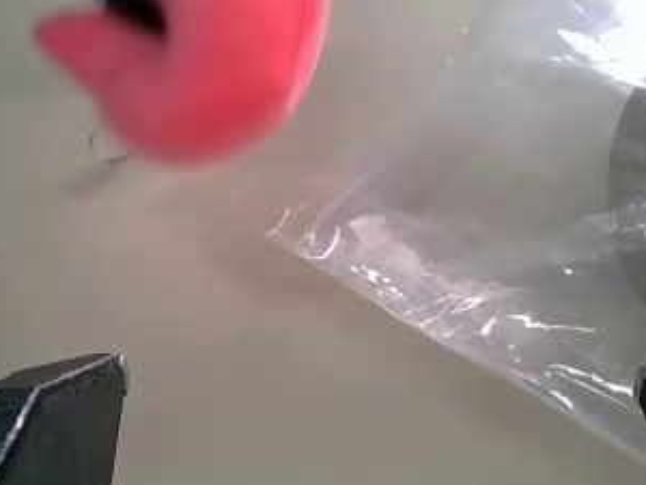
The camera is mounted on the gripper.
Q: the camera and the spot at (x=492, y=289) less than 40 cm apart? Reply YES or NO.
A: YES
Q: Give the 3D distance separating the bag located at (x=507, y=305) and the spot at (x=492, y=289). (in centimetres) Reply in plain English.
A: I'd say 0.7 cm.
Q: Distance from camera to the bag located at (x=507, y=305) minus distance to the spot at (x=110, y=464): what is it? (in centimetres) Reply in plain English.
A: Looks like 17.0 cm.
Q: Distance, the spot at (x=108, y=326) to the spot at (x=408, y=296)? (in centimetres) Reply in plain English.
A: Somewhere around 9.8 cm.
Q: What depth would a depth sensor at the camera report for the spot at (x=472, y=311)? (in centimetres) Reply in plain English.
A: About 26.5 cm from the camera.
Q: Tell me how far into the scene the spot at (x=317, y=167) sits, measured from the camera. (in centimetres) Reply in plain English.
A: Estimated at 31.8 cm.
Q: What depth does the camera see the spot at (x=108, y=326) at? (in centimetres) Reply in plain English.
A: Roughly 27.8 cm from the viewpoint.
